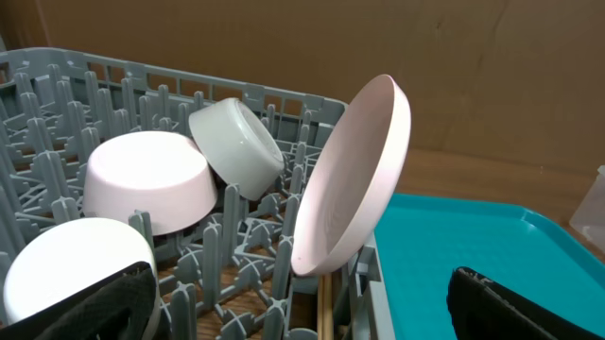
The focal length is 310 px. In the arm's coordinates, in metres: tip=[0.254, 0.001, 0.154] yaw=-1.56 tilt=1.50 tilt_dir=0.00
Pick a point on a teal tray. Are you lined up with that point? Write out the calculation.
Teal tray: pixel (472, 246)
Going straight down, the gripper lands: below the image
Error right in the image ~ 0.245 m
Error up in the image ~ 0.219 m
Image right, in the arm's axes = (cos(yaw), sin(yaw)) = (cos(-1.56), sin(-1.56)) = (0.011, -1.000)
Image up, in the arm's axes = (-sin(yaw), cos(yaw)) = (1.000, 0.011)
Move = error right * image right + error up * image up = 0.245 * (0.011, -1.000) + 0.219 * (1.000, 0.011) = (0.222, -0.243) m
Target = tip + move = (0.254, 0.001) + (0.222, -0.243) = (0.476, -0.242) m
Distance to move = sqrt(0.222**2 + (-0.243)**2) = 0.329 m
Lined up (within 0.02 m)? 0.329 >= 0.02, so no
